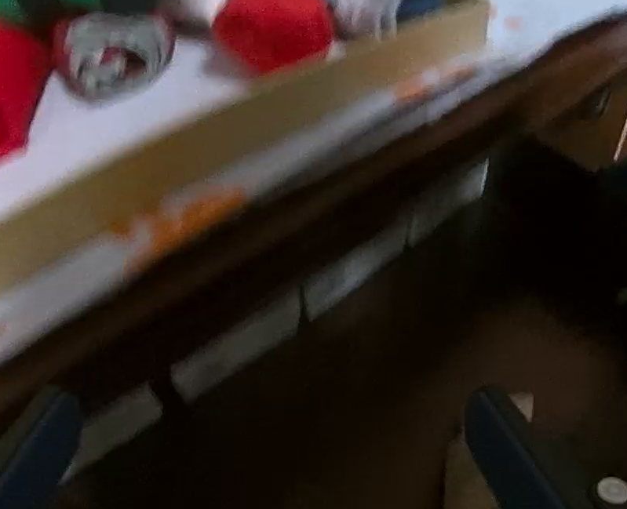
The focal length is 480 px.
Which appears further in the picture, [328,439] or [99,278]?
[328,439]

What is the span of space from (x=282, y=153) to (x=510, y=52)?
14.9cm

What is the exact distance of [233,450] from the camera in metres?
0.259

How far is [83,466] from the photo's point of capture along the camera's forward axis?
0.822ft

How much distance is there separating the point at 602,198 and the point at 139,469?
34.4 centimetres

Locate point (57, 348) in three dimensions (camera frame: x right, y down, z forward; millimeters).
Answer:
(-84, 31, 140)

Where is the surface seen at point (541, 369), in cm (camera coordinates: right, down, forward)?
(14.8, 7.3, 27.8)

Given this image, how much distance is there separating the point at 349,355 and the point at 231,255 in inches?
6.16

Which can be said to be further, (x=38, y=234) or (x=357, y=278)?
(x=357, y=278)

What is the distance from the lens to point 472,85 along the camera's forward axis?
0.714ft

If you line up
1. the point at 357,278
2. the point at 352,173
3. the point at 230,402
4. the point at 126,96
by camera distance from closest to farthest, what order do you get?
the point at 352,173, the point at 126,96, the point at 230,402, the point at 357,278

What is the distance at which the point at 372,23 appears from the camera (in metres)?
0.220

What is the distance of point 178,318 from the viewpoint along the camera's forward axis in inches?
6.45

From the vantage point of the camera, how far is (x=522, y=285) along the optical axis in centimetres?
32.2

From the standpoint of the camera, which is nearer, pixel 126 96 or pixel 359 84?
pixel 359 84

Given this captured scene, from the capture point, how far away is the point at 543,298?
313mm

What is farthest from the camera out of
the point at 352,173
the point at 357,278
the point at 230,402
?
the point at 357,278

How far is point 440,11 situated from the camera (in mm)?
209

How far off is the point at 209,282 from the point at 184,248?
0.049ft

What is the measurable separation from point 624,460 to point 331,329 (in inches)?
8.39

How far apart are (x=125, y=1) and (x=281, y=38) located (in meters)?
0.080

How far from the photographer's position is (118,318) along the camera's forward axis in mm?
149

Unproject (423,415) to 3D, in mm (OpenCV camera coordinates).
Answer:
(66, 94, 266)
